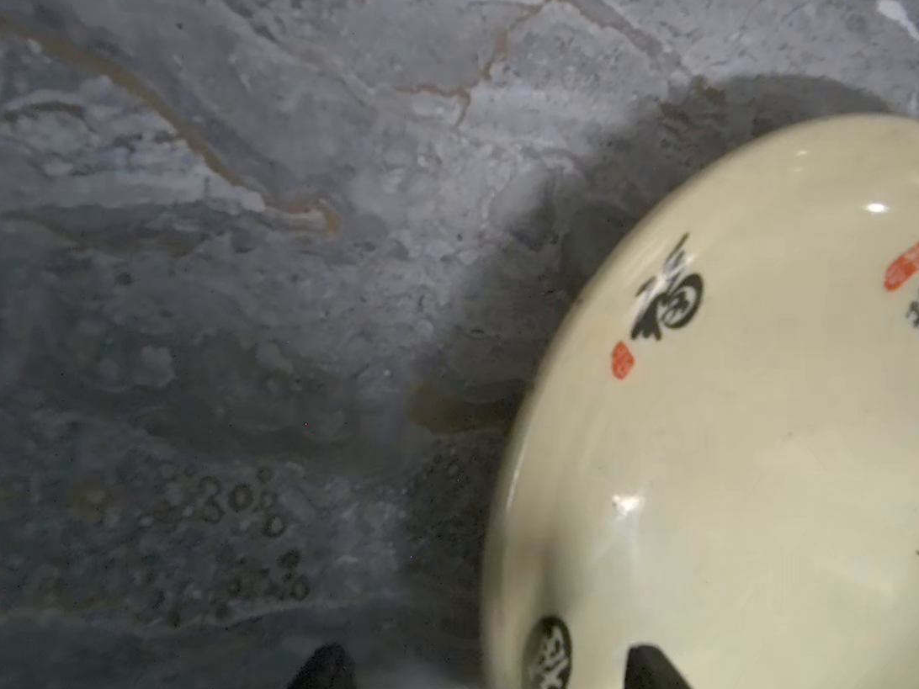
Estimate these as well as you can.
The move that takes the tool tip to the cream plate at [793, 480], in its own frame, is 0.067 m right, 0.009 m up and 0.038 m forward.
